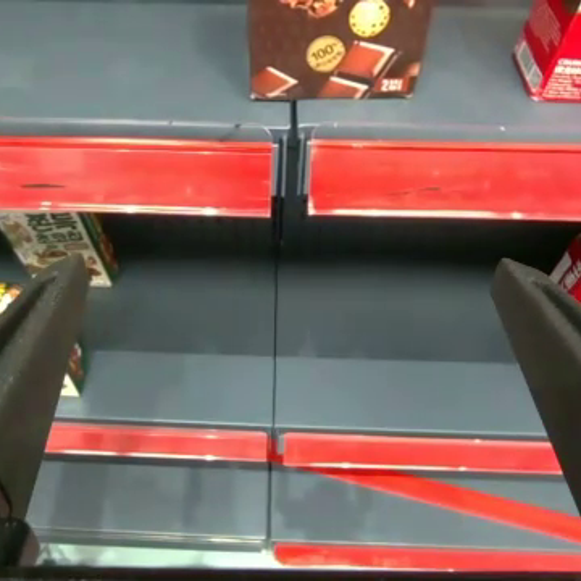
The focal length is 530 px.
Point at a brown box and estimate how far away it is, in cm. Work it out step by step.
Pixel: (334, 47)
Edges: (250, 50), (423, 50)
Apparent span = 423 - 250 = 173 px
Physical span ≈ 9.1 cm
Distance = focal length * physical span / apparent span = 530 * 9.1 / 173 = 27.9 cm
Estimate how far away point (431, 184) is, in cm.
29.2
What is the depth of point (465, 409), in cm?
63.6
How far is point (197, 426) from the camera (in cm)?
62.0
